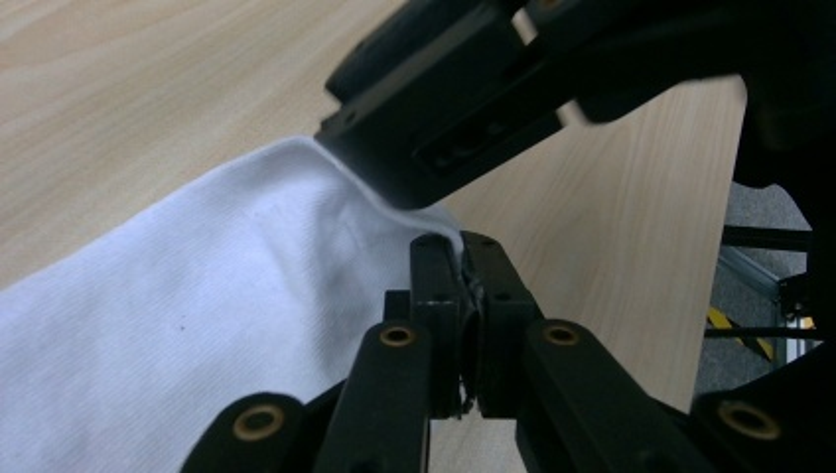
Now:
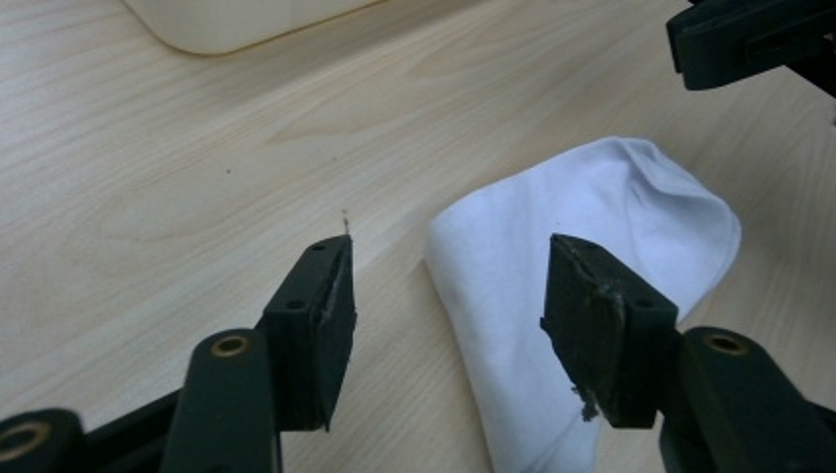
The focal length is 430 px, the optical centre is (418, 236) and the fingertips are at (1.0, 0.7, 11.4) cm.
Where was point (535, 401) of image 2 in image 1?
out of view
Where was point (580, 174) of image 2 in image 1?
[242, 210]
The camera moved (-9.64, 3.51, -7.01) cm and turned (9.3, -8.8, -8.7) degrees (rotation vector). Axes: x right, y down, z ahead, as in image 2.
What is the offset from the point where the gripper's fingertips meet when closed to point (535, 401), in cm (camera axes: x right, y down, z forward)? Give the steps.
In image 1: out of view, so can't triangulate
Depth by eye ≈ 13.4 cm
Right of the camera = (x - centre x) * depth / focal length = (535 - 418) * 13.4 / 430 = 3.6 cm
Down from the camera = (y - centre y) * depth / focal length = (401 - 236) * 13.4 / 430 = 5.1 cm
From the fingertips = (right, down, depth) - fingertips = (3.6, 5.1, 13.4) - (1.0, 0.7, 11.4) = (2.6, 4.4, 2.0) cm
Between the fingers? no
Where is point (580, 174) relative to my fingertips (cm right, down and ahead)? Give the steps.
In image 1: (242, 210)
Lens distortion: small
Without the rotation = (242, 210) rotated by (-9.3, 8.8, 8.7) degrees = (316, 259)
Shift in x = 316 - 580 = -264 px
Pixels from centre = 316 - 418 = -102 px
Depth = (focal length * move right - pixels from centre * move ahead) / shift = (430 * (-9.64) - (-102) * (-7.01)) / (-264) = (-4145.2 - 715.02) / (-264) = -4860.22 / (-264) = 18.4 cm
Right of the camera = (x - centre x) * depth / focal length = (580 - 418) * 18.4 / 430 = 6.9 cm
Down from the camera = (y - centre y) * depth / focal length = (174 - 236) * 18.4 / 430 = -2.7 cm
From the fingertips = (right, down, depth) - fingertips = (6.9, -2.7, 18.4) - (1.0, 0.7, 11.4) = (5.9, -3.4, 7.0) cm
Between the fingers? no
